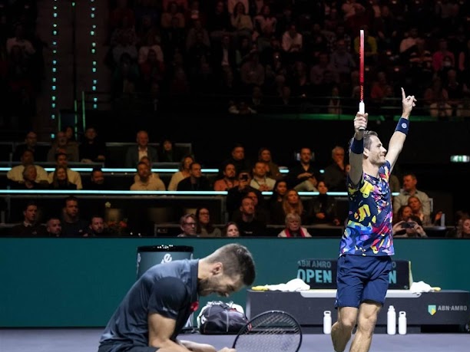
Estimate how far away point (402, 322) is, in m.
15.414
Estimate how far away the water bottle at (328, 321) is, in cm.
1530.1
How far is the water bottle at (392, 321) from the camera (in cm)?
1539.1
